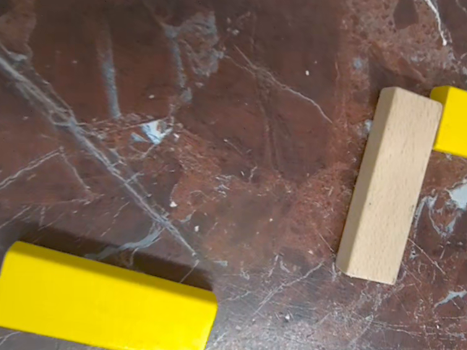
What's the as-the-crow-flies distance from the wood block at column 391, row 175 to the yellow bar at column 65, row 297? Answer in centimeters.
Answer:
15.7 cm
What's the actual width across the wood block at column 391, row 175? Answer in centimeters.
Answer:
3.2 cm
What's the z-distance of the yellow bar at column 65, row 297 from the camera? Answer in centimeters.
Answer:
17.2 cm
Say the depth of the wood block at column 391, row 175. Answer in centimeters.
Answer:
20.5 cm
